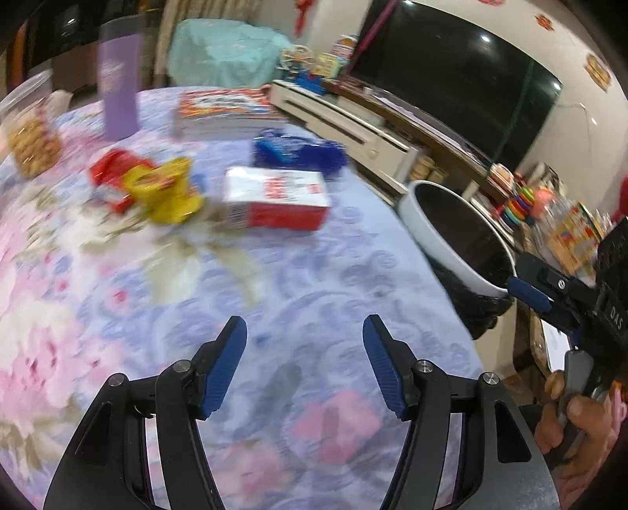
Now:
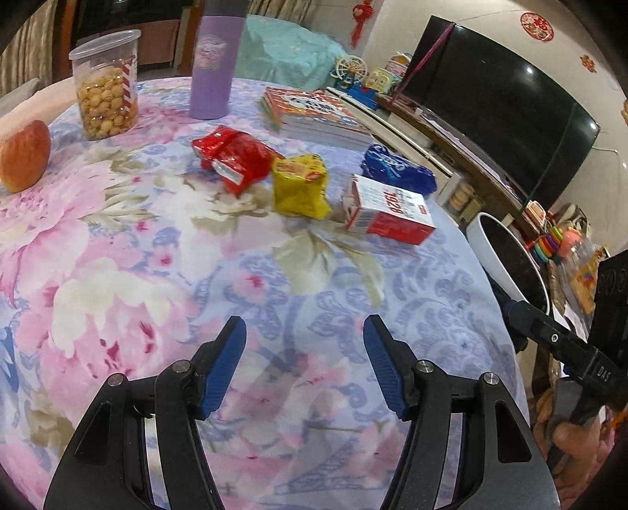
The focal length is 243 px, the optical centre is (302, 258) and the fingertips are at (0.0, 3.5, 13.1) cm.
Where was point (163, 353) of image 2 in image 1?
[62, 366]
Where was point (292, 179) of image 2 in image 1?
[147, 190]
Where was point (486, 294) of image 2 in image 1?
[419, 275]
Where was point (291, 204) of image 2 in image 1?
[160, 213]
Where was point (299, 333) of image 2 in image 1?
[157, 345]
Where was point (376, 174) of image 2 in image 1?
[267, 161]
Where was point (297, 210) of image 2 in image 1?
[165, 218]
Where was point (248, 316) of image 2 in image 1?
[116, 329]
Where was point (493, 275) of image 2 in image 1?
[430, 251]
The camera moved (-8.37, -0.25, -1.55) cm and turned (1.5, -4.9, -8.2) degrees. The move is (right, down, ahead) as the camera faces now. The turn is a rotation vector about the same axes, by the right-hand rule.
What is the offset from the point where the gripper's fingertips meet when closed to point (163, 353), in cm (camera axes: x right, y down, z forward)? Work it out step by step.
Match in image 1: (62, 366)
Lens distortion: too large to triangulate
Depth by eye: about 11.5 cm
Right of the camera: about -7.9 cm
Down from the camera: about 5.5 cm
From the fingertips = (right, down, depth) - fingertips = (-7.9, 5.5, 11.5) - (0.0, 3.5, 13.1) = (-7.9, 2.0, -1.6) cm
Is that point where the fingertips would close? no
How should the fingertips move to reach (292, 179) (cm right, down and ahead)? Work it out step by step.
Match in image 1: (147, 190)
Lens distortion: too large to triangulate
Depth by eye: about 17.0 cm
Right of the camera: about -0.7 cm
Down from the camera: about -5.7 cm
From the fingertips = (right, down, depth) - fingertips = (-0.7, -5.7, 17.0) - (0.0, 3.5, 13.1) = (-0.7, -9.2, 3.9) cm
Is that point where the fingertips would close? no
